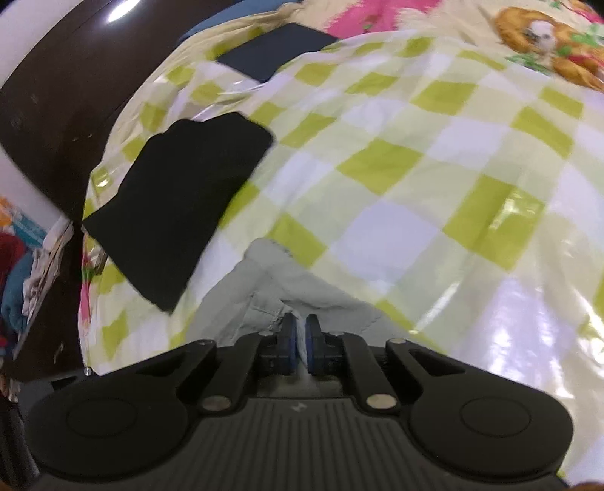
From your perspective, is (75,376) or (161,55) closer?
(75,376)

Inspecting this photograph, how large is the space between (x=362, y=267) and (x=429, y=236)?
48 millimetres

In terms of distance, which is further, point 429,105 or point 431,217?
point 429,105

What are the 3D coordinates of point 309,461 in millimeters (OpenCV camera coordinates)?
(2, 37, 41)

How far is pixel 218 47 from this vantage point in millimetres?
471

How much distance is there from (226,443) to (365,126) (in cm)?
27.0

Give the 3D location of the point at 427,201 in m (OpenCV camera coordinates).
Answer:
(0.089, -0.036, 0.176)

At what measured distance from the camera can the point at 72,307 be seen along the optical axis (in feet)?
1.839

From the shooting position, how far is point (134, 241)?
26.3cm

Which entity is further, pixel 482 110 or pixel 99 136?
pixel 99 136

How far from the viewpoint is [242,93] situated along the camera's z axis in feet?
1.423

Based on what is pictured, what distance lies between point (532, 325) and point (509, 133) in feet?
0.471

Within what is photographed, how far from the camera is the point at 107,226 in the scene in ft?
0.923

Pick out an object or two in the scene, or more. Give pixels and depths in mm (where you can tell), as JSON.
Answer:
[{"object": "glossy checked bed cover", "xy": [520, 302], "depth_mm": 112}, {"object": "dark headboard", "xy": [116, 13]}]

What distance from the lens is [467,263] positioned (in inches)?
5.53

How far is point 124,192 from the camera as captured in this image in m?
0.317

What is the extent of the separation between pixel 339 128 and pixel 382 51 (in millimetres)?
213

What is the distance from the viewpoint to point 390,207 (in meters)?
0.189
